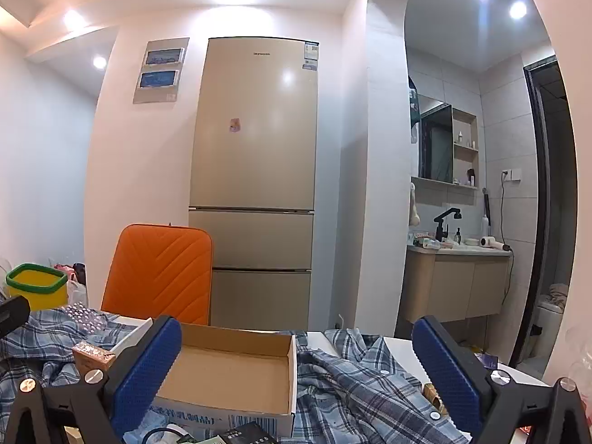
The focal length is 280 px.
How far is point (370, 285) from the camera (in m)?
1.271
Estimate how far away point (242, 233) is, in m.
1.101
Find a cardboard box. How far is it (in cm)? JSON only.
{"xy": [228, 379], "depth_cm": 33.0}
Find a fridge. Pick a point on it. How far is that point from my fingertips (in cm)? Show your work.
Where the fingertips would meet: pixel (299, 313), depth ≈ 12.9 cm
Fridge: pixel (253, 160), depth ≈ 108.1 cm
Forward = object depth − fingertip depth = 108.1 − 12.9 = 95.2 cm
Right of the fingertips ≈ -17.8 cm
Down from the fingertips ≈ -34.0 cm
Total distance = √(forward² + right² + down²) = √(95.2² + (-17.8)² + (-34.0)²) = 102.6 cm
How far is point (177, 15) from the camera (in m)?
1.382
